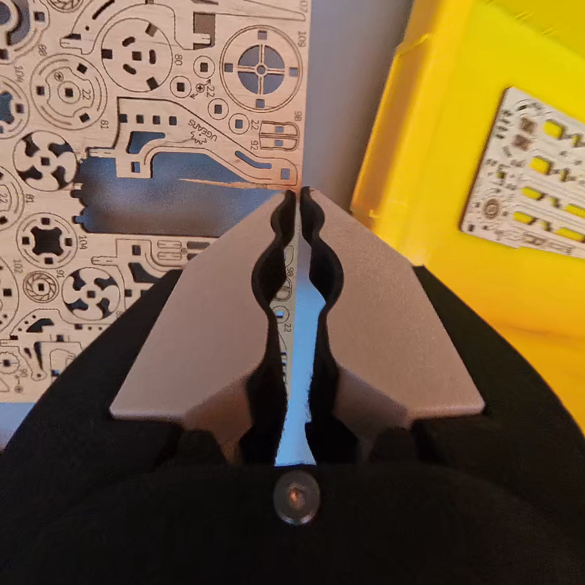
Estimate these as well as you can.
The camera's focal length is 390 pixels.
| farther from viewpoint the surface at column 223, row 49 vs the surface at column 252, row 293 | the surface at column 223, row 49 |
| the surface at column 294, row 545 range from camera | 2 inches |
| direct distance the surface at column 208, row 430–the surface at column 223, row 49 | 5 inches |
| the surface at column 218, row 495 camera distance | 2 inches |
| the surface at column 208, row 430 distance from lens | 3 inches |
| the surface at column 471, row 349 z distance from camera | 3 inches |
